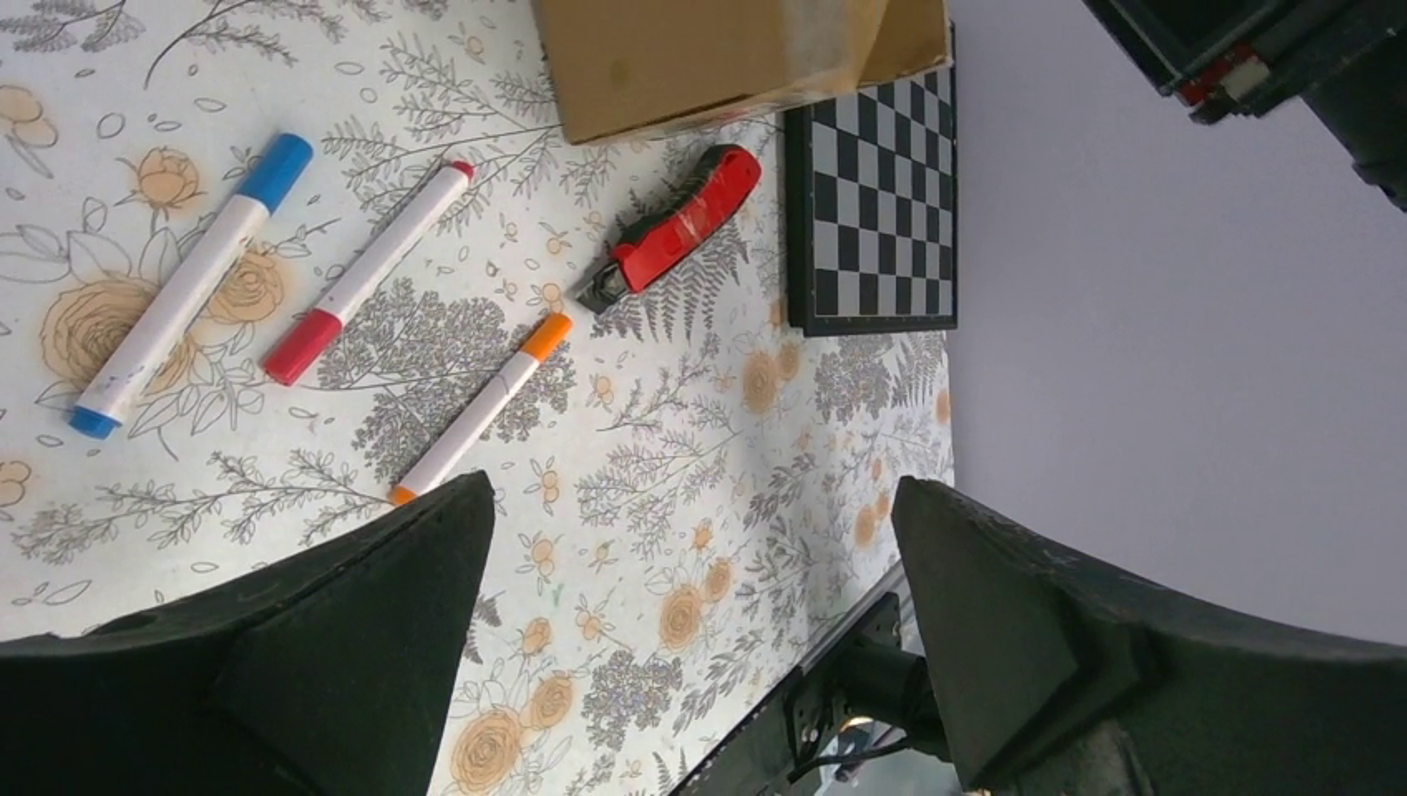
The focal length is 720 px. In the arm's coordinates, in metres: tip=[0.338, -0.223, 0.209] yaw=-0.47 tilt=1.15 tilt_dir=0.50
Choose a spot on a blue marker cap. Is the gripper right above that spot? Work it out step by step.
Blue marker cap: at (266, 186)
Going straight down, the gripper lands at: (295, 448)
Offset right in the picture ~ -0.014 m
Offset up in the picture ~ 0.095 m
Picture right, in the arm's axes = (cos(yaw), sin(yaw)) = (cos(-0.47), sin(-0.47)) = (0.892, -0.453)
Picture up, in the arm's axes = (-sin(yaw), cos(yaw)) = (0.453, 0.892)
Move = offset right * picture right + offset up * picture up = -0.014 * (0.892, -0.453) + 0.095 * (0.453, 0.892) = (0.031, 0.091) m
Goal = tip + move = (0.338, -0.223) + (0.031, 0.091) = (0.369, -0.132) m
Length of the move = sqrt(0.031**2 + 0.091**2) = 0.096 m
Lined up (within 0.02 m)? 0.096 >= 0.02, so no
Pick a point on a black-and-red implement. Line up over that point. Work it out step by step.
Black-and-red implement: at (661, 239)
Going straight down, the gripper lands at: (295, 448)
Offset right in the picture ~ 0.184 m
Offset up in the picture ~ 0.107 m
Picture right, in the arm's axes = (cos(yaw), sin(yaw)) = (cos(-0.47), sin(-0.47)) = (0.892, -0.453)
Picture up, in the arm's axes = (-sin(yaw), cos(yaw)) = (0.453, 0.892)
Move = offset right * picture right + offset up * picture up = 0.184 * (0.892, -0.453) + 0.107 * (0.453, 0.892) = (0.213, 0.012) m
Goal = tip + move = (0.338, -0.223) + (0.213, 0.012) = (0.551, -0.211) m
Length of the move = sqrt(0.213**2 + 0.012**2) = 0.213 m
Already lined up (within 0.02 m)? 0.213 >= 0.02, so no
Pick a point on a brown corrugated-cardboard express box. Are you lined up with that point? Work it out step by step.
Brown corrugated-cardboard express box: at (666, 65)
Going straight down, the gripper lands at: (295, 448)
Offset right in the picture ~ 0.120 m
Offset up in the picture ~ 0.165 m
Picture right, in the arm's axes = (cos(yaw), sin(yaw)) = (cos(-0.47), sin(-0.47)) = (0.892, -0.453)
Picture up, in the arm's axes = (-sin(yaw), cos(yaw)) = (0.453, 0.892)
Move = offset right * picture right + offset up * picture up = 0.120 * (0.892, -0.453) + 0.165 * (0.453, 0.892) = (0.182, 0.093) m
Goal = tip + move = (0.338, -0.223) + (0.182, 0.093) = (0.520, -0.130) m
Length of the move = sqrt(0.182**2 + 0.093**2) = 0.204 m
Lined up (within 0.02 m)? 0.204 >= 0.02, so no
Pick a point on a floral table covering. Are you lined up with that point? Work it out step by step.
Floral table covering: at (696, 455)
Going straight down, the gripper lands at: (295, 448)
Offset right in the picture ~ 0.243 m
Offset up in the picture ~ -0.019 m
Picture right, in the arm's axes = (cos(yaw), sin(yaw)) = (cos(-0.47), sin(-0.47)) = (0.892, -0.453)
Picture up, in the arm's axes = (-sin(yaw), cos(yaw)) = (0.453, 0.892)
Move = offset right * picture right + offset up * picture up = 0.243 * (0.892, -0.453) + (-0.019) * (0.453, 0.892) = (0.208, -0.127) m
Goal = tip + move = (0.338, -0.223) + (0.208, -0.127) = (0.546, -0.350) m
Length of the move = sqrt(0.208**2 + (-0.127)**2) = 0.244 m
Lined up (within 0.02 m)? 0.244 >= 0.02, so no
